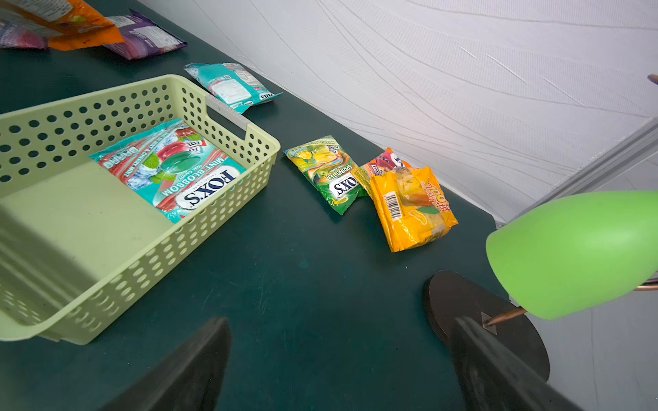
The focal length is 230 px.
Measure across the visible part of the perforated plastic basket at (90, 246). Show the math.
True span ≈ 27.1 cm
Edge pixels: (139, 81), (139, 297)
Span in the image = 297 − 81 = 216 px
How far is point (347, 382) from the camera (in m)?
0.280
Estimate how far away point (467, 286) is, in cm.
42.3
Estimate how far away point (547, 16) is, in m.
0.386
